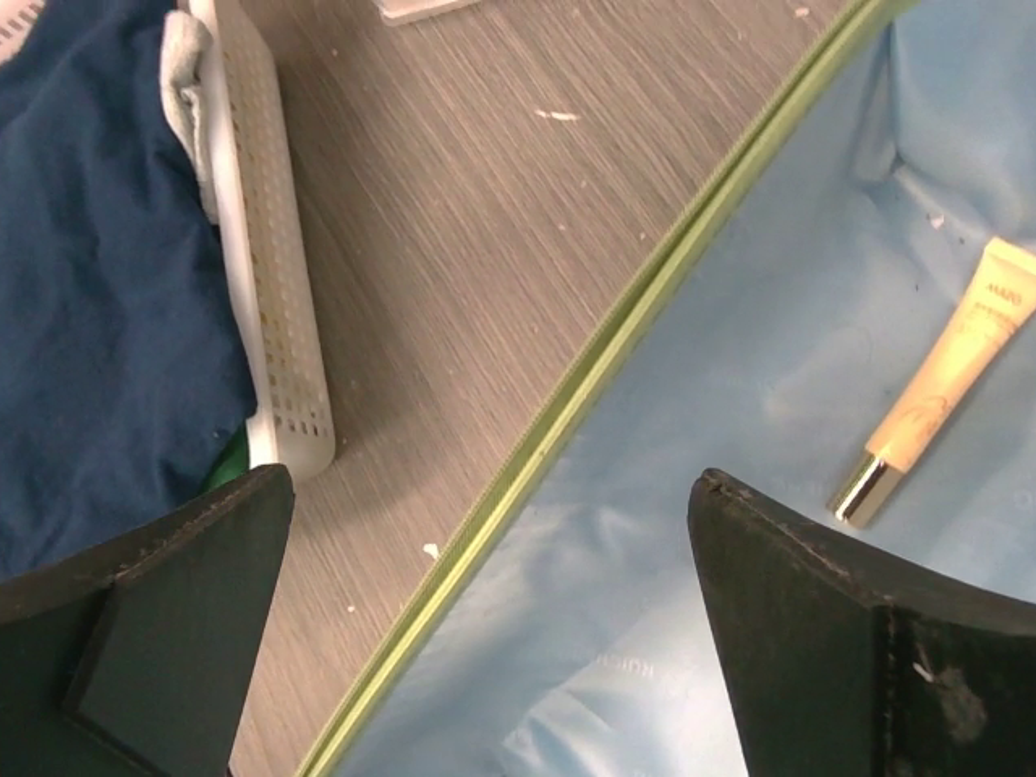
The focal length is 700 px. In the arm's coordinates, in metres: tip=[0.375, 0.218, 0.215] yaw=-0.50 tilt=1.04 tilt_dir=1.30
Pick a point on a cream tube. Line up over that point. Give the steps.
Cream tube: at (1019, 279)
Where the gripper would land: (642, 483)
Gap right in the image ≈ 0.152 m
Gap up in the image ≈ 0.077 m
Image right, in the arm's axes = (cos(yaw), sin(yaw)) = (cos(-0.50), sin(-0.50)) = (0.878, -0.479)
Image up, in the arm's axes = (-sin(yaw), cos(yaw)) = (0.479, 0.878)
Move = gap right · image right + gap up · image up = 0.152 · (0.878, -0.479) + 0.077 · (0.479, 0.878) = (0.170, -0.005) m
New position = tip + move = (0.375, 0.218) + (0.170, -0.005) = (0.545, 0.213) m
Distance to move = √(0.170² + (-0.005)²) = 0.170 m
Lined up already (within 0.02 m)? 0.170 ≥ 0.02, so no
